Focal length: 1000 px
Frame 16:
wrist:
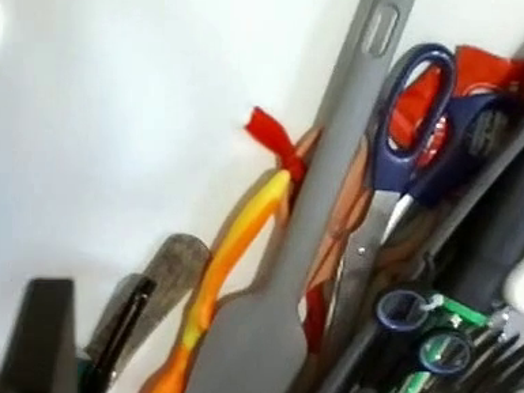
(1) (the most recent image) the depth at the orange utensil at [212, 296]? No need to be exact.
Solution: 22 inches
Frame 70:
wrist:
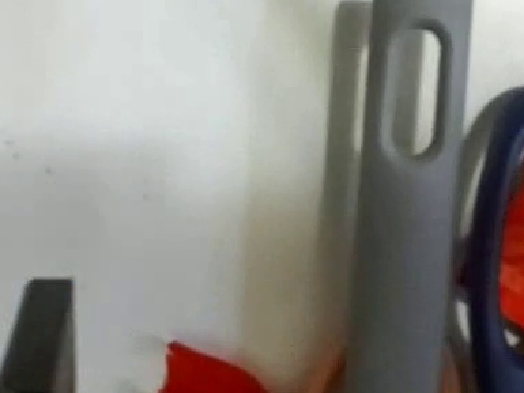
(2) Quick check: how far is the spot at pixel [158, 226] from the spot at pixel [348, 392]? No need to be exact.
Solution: 2 inches
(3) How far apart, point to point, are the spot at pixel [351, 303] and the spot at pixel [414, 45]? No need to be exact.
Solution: 2 inches
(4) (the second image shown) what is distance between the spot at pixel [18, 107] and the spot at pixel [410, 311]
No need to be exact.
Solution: 4 inches
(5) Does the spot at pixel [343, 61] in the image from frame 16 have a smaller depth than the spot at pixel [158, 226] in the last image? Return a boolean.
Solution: False
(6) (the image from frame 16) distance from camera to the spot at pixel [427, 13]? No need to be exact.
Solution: 21 inches
